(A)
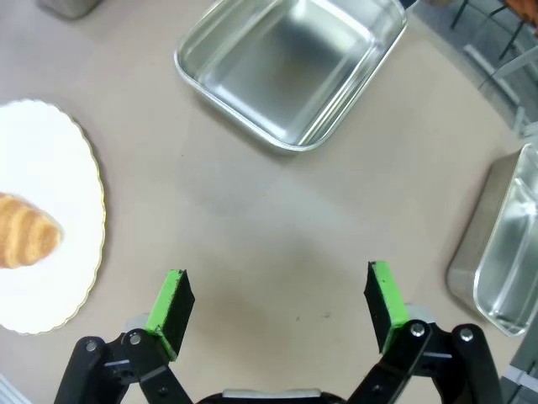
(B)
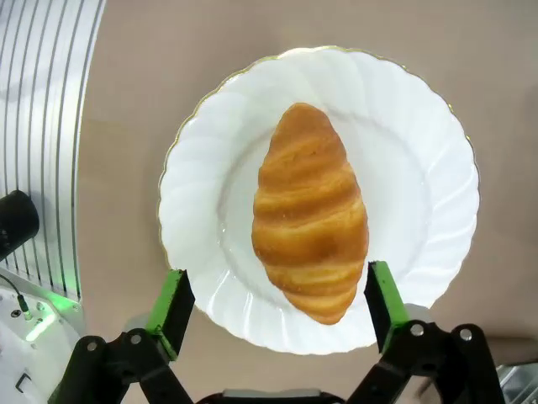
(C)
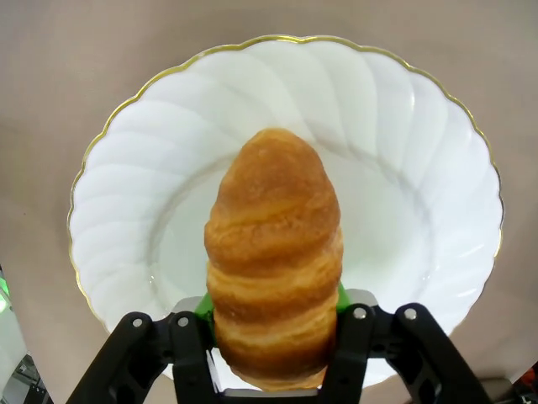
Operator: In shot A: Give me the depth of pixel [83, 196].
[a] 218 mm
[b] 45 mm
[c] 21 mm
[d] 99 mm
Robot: a
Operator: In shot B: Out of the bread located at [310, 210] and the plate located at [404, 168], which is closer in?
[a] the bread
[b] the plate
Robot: a
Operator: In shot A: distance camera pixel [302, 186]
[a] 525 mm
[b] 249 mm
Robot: b
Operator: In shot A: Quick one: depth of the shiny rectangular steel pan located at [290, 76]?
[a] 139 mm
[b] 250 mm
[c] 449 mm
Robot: b
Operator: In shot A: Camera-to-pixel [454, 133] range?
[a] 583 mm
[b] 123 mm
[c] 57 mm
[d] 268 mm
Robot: d
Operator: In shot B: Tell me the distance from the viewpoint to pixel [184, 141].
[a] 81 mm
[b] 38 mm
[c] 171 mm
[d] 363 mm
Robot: c
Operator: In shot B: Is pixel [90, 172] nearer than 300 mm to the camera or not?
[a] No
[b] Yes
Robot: b
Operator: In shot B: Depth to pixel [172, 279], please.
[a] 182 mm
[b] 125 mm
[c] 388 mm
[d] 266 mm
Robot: b
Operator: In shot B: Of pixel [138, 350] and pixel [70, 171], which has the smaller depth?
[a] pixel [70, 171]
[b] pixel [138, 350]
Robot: b
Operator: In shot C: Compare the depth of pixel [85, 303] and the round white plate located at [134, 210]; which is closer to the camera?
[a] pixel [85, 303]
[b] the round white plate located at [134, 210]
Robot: b
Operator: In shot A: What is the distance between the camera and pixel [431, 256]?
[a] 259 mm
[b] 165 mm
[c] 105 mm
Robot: a
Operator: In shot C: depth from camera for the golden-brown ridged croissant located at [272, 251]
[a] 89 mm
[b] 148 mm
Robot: a
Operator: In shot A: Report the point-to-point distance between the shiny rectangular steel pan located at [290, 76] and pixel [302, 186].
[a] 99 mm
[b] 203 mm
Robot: a
